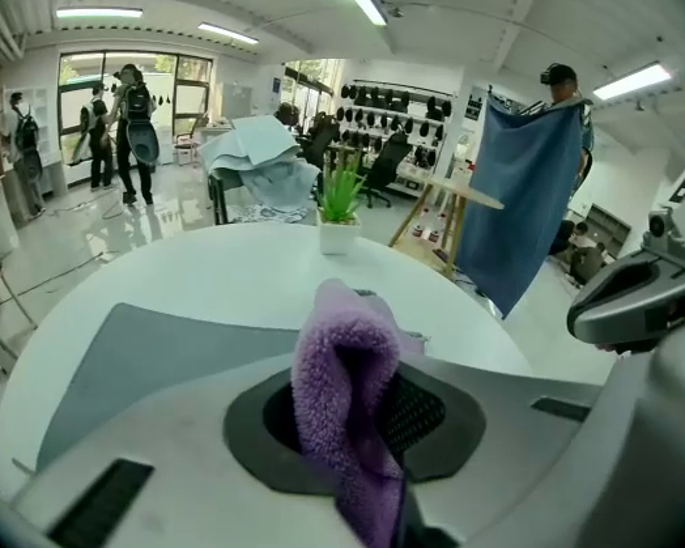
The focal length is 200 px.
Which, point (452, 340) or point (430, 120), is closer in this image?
point (452, 340)

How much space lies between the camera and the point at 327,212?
221 mm

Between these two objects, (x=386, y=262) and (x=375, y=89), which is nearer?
(x=386, y=262)

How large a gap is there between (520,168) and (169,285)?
144.9cm

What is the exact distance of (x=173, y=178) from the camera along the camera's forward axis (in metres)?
2.330

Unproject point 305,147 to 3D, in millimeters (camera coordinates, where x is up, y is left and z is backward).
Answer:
(1532, 460, -2080)

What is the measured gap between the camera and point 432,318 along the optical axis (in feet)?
0.636

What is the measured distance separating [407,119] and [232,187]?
320.8cm

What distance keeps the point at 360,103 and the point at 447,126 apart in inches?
61.89

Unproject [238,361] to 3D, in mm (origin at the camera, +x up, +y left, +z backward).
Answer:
(-58, 67, -117)

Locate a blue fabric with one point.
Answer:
(535,199)

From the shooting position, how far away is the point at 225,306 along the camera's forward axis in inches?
6.40

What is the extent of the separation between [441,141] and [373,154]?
1183mm

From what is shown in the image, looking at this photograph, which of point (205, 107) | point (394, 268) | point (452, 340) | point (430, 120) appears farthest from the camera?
point (205, 107)

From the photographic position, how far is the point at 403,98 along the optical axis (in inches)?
95.57

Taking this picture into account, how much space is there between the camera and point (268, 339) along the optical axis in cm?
13.3

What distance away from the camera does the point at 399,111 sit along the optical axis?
101.42 inches

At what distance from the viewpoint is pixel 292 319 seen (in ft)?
0.551
